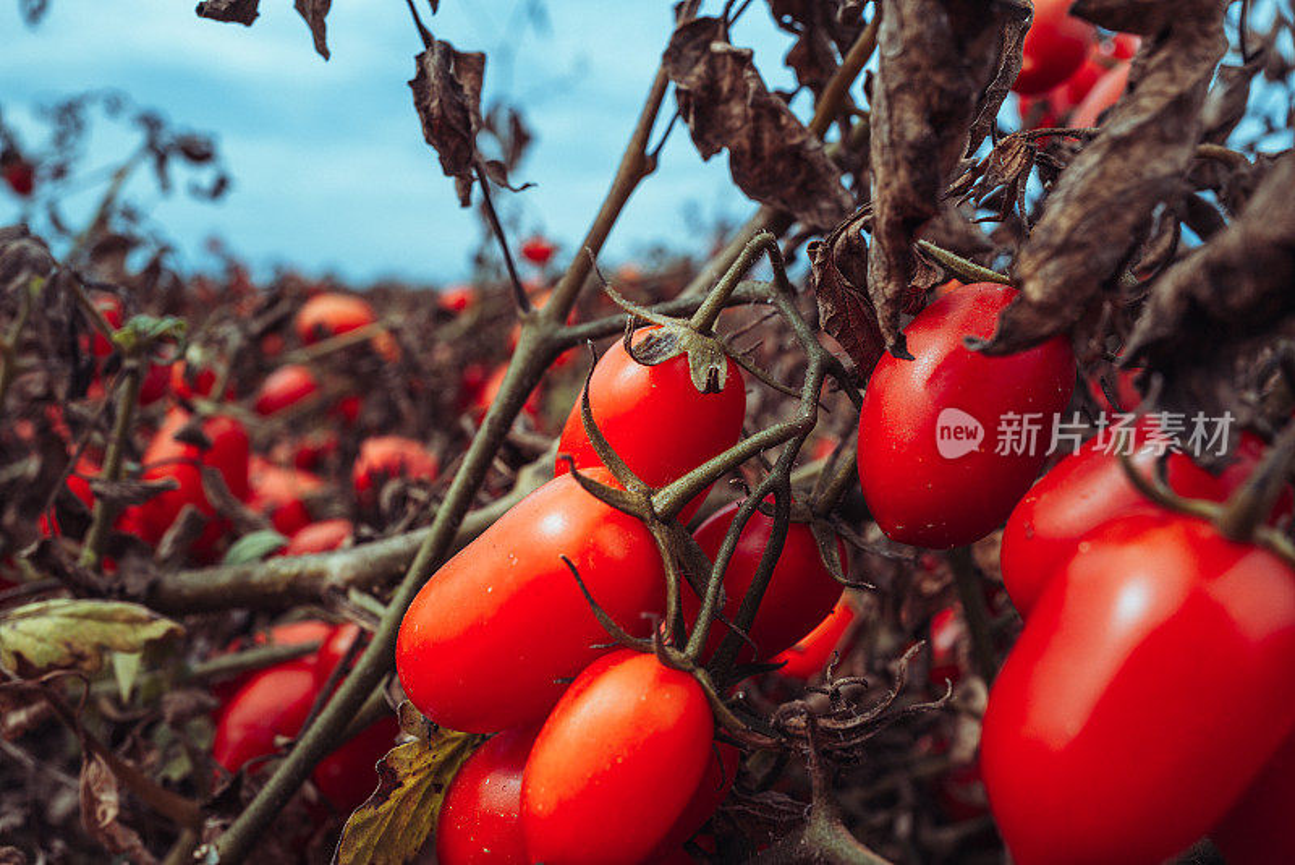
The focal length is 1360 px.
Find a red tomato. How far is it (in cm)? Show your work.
Position in the image: (1101, 502)
Endpoints: (1001, 551), (1260, 441)
Size in the image = √((1260 − 1001)² + (551 − 441)²) = 281 px
True size ≈ 5.6 cm
Depth = focal length × true size ÷ size in the image = 1360 × 5.6 ÷ 281 = 27.1 cm
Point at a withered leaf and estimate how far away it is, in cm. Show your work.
Position in the image: (751, 127)
Endpoints: (674, 33), (834, 224)
Size in the image = √((834 − 674)² + (224 − 33)²) = 249 px
True size ≈ 6.6 cm
Depth = focal length × true size ÷ size in the image = 1360 × 6.6 ÷ 249 = 36.0 cm
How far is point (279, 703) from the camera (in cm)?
46.9
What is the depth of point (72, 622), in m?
0.397
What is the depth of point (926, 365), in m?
0.289
